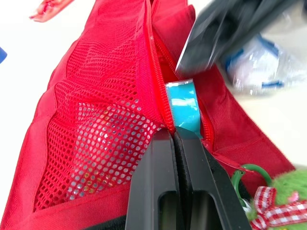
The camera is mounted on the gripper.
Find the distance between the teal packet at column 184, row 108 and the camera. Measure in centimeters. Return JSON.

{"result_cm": 11.7}

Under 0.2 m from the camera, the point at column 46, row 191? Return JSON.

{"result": true}

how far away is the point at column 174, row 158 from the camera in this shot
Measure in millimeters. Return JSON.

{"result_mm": 68}

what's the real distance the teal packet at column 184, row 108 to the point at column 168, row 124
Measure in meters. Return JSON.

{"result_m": 0.028}

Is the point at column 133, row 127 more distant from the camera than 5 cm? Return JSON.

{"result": true}

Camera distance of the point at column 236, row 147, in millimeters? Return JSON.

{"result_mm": 116}

